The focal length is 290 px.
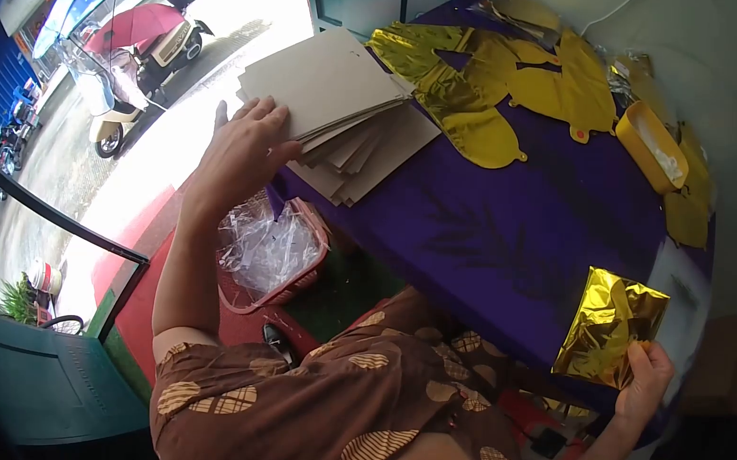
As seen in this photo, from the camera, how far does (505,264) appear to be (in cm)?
34.7

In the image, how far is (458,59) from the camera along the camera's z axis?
0.454 m

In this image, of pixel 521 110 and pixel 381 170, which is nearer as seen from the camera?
pixel 381 170

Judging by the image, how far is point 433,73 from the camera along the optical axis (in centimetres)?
43.9

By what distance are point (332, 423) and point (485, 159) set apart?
0.372 metres

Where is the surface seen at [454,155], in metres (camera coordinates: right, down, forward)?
(0.121, -0.105, 0.391)

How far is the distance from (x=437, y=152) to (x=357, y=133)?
4.71 inches

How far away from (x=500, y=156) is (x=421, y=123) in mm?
126

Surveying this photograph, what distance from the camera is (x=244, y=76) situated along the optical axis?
0.368 meters

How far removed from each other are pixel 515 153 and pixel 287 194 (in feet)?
1.331

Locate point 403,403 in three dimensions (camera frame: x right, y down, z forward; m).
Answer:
(0.027, 0.154, 0.224)

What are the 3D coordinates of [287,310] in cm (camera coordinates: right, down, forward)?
(-33.8, 33.4, 114.4)

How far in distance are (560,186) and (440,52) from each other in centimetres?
32.5

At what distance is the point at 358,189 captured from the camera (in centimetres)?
37.0

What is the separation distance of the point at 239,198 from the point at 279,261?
2.517 feet

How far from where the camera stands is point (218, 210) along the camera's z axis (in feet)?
0.806

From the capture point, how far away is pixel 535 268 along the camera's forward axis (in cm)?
33.8

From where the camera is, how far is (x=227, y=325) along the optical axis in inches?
42.57

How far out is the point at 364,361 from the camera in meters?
0.289

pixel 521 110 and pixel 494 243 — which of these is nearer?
pixel 494 243
